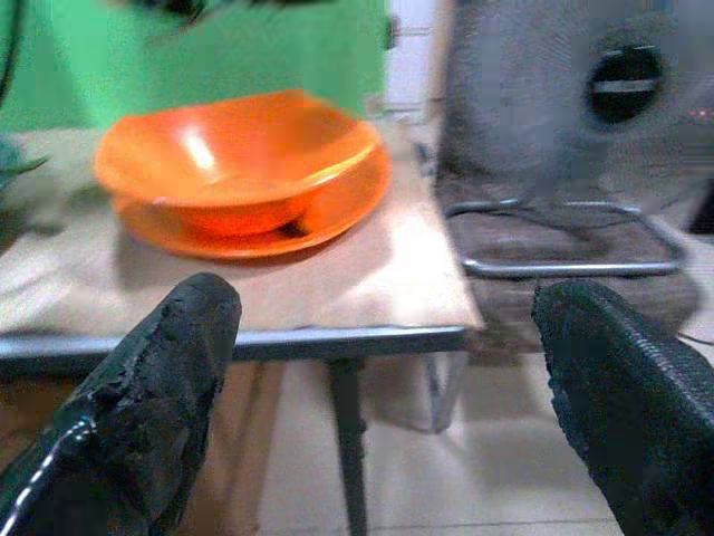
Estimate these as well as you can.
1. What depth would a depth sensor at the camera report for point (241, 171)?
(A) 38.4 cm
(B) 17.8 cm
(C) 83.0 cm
(A)
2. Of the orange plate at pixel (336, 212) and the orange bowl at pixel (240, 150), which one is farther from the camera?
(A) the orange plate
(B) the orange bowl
(B)
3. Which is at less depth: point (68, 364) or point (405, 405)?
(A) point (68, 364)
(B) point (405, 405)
(A)
